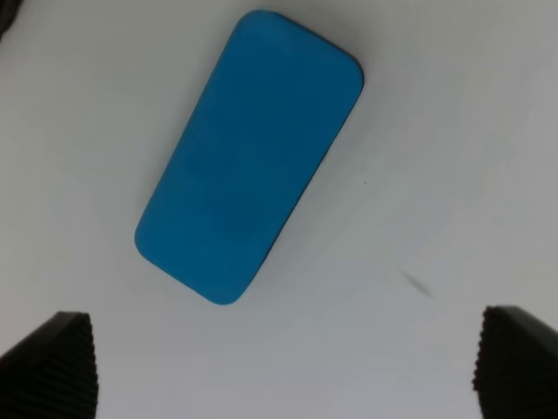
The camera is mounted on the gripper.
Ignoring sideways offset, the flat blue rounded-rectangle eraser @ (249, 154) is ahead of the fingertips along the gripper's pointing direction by 4.3in.
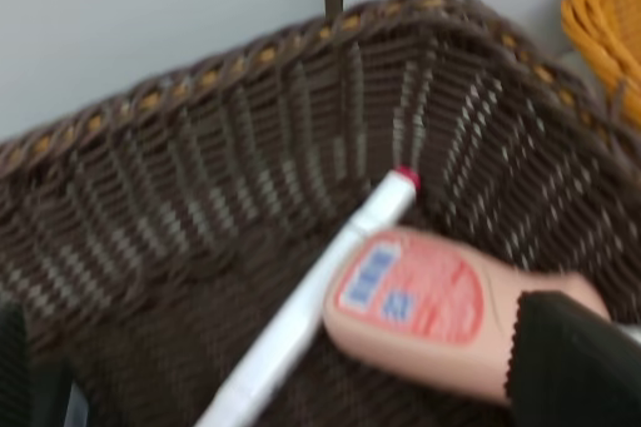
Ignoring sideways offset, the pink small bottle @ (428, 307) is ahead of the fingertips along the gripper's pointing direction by 4.5in.
